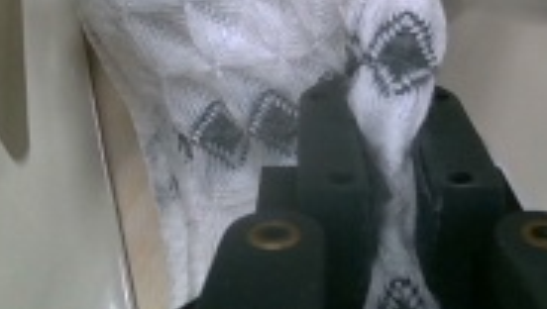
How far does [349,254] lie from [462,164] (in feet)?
0.060

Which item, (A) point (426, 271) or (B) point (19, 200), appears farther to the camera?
(B) point (19, 200)

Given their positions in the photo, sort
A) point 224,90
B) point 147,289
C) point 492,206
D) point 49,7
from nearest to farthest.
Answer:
point 492,206, point 224,90, point 147,289, point 49,7

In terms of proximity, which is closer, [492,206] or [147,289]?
[492,206]

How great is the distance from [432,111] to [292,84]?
0.029 metres

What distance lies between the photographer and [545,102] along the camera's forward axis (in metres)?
0.168

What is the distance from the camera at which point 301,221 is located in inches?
2.93

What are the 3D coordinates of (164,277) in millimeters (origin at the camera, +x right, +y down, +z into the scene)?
(-25, 28, 153)

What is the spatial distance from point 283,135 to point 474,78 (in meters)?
0.076

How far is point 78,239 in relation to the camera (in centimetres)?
15.9

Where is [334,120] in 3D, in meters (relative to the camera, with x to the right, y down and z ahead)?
(0.009, -0.005, 0.092)

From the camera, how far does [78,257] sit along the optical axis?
157 millimetres

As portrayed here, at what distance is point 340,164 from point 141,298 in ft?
0.278

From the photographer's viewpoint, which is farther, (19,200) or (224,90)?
(19,200)

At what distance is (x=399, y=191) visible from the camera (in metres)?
0.086

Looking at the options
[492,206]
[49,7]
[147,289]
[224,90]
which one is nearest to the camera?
[492,206]

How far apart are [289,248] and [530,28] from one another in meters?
0.135

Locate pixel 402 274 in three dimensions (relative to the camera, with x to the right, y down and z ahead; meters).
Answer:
(0.017, 0.015, 0.083)

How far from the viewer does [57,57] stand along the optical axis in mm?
176

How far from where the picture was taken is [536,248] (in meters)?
0.070

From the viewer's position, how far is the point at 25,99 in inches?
6.75

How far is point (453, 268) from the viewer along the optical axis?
3.16 inches
